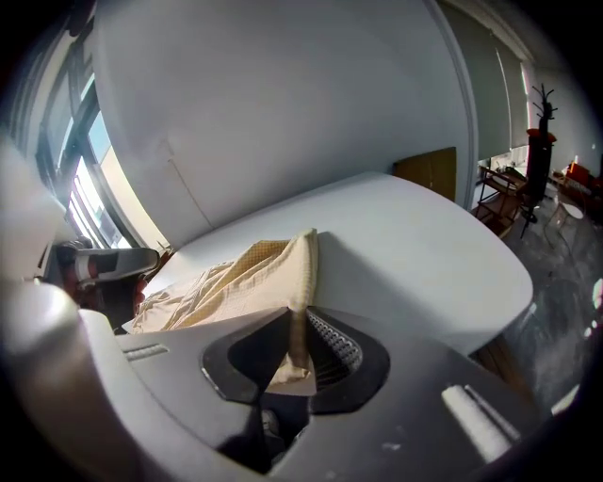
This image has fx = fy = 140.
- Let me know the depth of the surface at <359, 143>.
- ~22.6 in.
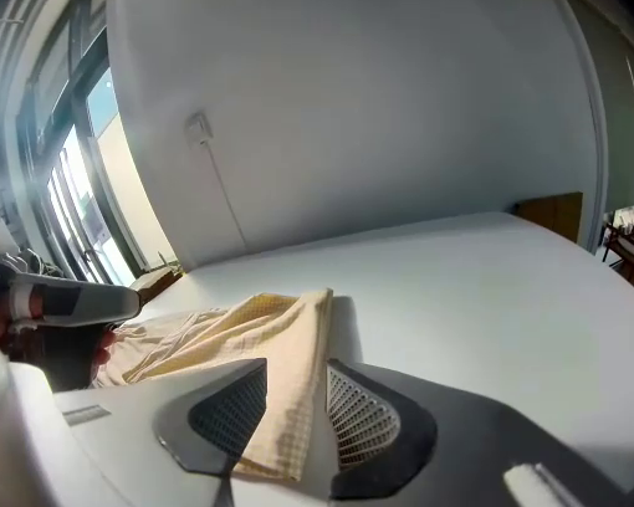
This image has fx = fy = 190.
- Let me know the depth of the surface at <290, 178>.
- ~23.5 in.
